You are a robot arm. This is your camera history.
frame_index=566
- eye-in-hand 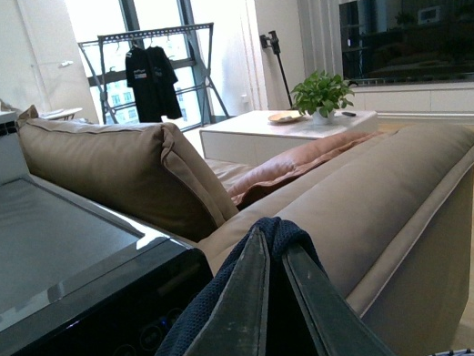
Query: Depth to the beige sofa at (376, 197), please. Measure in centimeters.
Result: 66.9cm
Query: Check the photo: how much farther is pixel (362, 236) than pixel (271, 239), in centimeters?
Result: 49.6cm
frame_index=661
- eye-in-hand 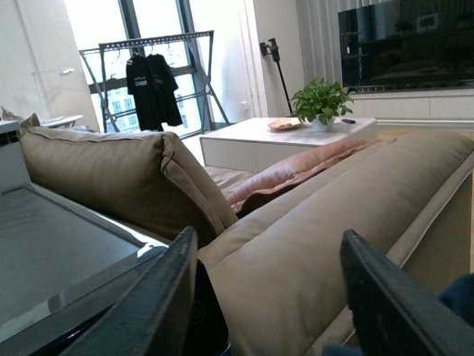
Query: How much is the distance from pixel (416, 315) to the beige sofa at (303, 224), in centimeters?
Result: 56.4cm
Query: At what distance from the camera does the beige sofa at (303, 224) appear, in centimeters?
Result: 62.2cm
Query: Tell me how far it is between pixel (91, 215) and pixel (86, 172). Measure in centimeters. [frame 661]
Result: 40.6cm
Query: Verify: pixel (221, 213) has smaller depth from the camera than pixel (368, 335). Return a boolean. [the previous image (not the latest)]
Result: false
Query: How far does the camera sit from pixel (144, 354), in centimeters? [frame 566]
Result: 28.1cm
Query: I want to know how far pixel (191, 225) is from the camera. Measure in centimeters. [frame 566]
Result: 75.2cm
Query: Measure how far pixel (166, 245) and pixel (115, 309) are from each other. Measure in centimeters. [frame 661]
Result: 29.5cm
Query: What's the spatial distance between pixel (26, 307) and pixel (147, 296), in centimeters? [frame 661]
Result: 28.7cm
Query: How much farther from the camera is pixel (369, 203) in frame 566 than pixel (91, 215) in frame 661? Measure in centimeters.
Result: 17.5cm
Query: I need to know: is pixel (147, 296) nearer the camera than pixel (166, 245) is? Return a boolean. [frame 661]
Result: true
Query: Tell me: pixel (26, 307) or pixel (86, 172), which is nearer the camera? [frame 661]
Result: pixel (26, 307)
